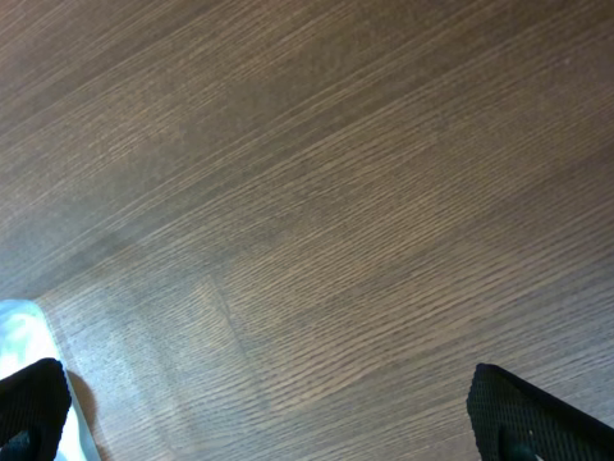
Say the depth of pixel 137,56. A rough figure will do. 29 centimeters
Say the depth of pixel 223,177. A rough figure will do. 27 centimeters
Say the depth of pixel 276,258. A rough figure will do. 26 centimeters
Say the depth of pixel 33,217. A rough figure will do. 29 centimeters
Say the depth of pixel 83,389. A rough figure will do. 28 centimeters
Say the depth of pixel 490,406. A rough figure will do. 9 centimeters
